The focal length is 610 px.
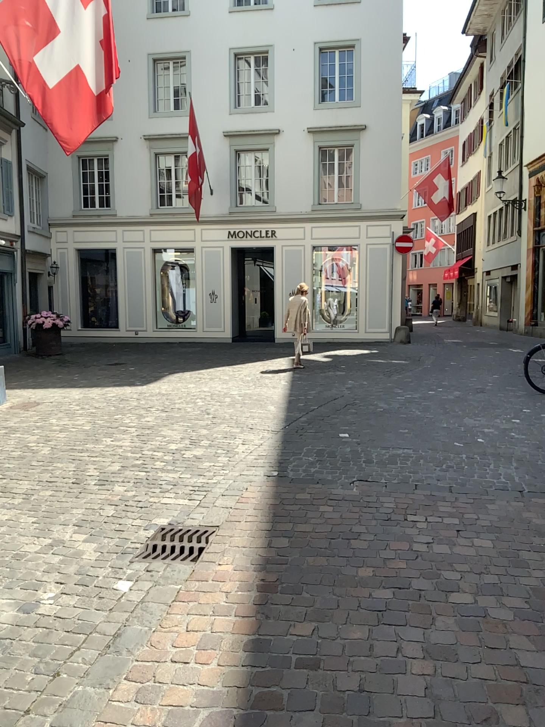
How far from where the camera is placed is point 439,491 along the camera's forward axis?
14.4 feet

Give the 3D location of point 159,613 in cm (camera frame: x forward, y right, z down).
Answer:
(279, -53, 116)

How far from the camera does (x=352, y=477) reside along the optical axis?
4754mm

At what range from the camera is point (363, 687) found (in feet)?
7.23

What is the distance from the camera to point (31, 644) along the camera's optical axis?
8.30 feet

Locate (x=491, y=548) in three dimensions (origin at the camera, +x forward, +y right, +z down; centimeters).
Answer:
(336, 120, 103)

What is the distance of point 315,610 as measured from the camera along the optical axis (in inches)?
108

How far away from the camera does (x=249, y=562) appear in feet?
10.7

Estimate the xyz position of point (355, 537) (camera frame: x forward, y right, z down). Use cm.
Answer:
(356, 48, 103)

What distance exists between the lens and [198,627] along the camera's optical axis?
2639mm

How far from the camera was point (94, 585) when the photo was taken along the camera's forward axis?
3.05m

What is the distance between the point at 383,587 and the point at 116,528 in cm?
174

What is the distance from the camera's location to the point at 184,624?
2.67m

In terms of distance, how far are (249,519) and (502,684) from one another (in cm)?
196

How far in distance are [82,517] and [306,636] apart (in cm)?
200
